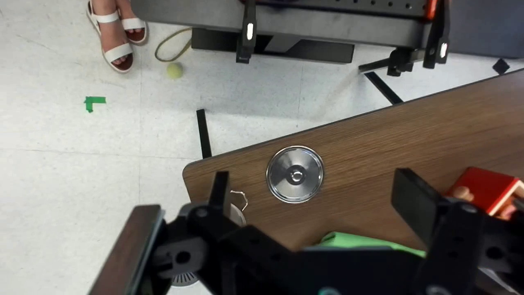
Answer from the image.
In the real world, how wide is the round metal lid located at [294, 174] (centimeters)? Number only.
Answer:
9.5
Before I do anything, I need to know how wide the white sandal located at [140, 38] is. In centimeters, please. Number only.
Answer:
7.2
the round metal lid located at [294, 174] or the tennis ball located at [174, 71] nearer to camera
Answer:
round metal lid
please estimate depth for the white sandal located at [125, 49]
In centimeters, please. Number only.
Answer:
98.9
